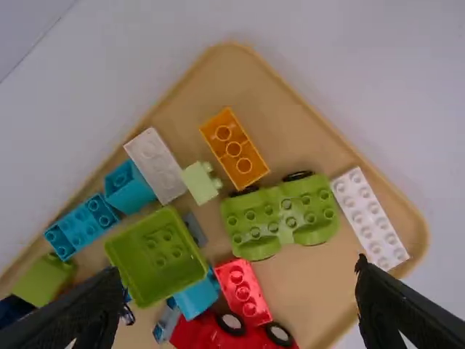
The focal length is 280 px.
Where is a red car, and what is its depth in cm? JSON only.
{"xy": [211, 331], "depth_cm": 23.3}
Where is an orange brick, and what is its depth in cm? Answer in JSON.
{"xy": [231, 145], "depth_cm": 24.0}
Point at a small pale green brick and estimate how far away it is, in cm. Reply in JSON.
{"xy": [204, 187], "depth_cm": 23.3}
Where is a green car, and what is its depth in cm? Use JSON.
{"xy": [294, 211], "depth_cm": 24.0}
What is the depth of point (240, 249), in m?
0.241
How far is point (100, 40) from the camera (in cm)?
26.2
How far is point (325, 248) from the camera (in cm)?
26.3
